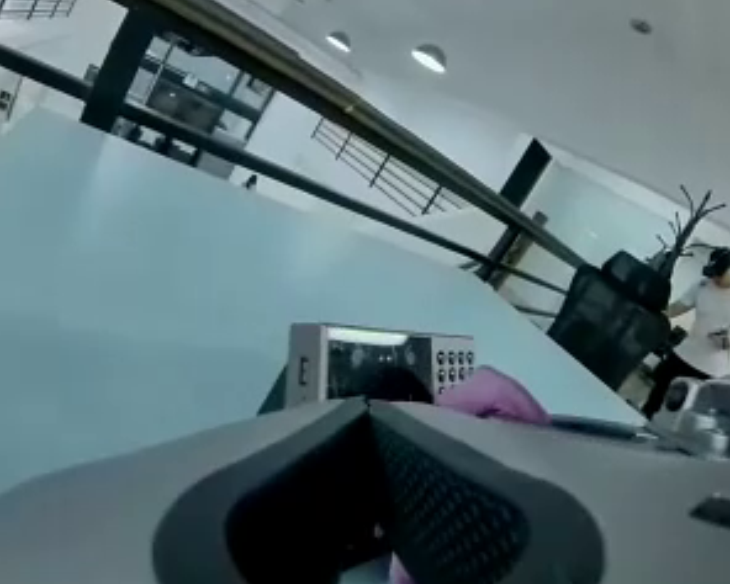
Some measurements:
Q1. What's the camera's distance to the point at <593, 20>?
A1. Looks like 2.57 metres.

Q2. What's the camera's distance to the point at <314, 149>?
A2. Looks like 7.04 metres.

Q3. What's the camera's distance to the point at <262, 45>?
A3. Looks like 0.59 metres.

Q4. What's the camera's distance to the point at <479, 23>?
A4. Looks like 3.51 metres.

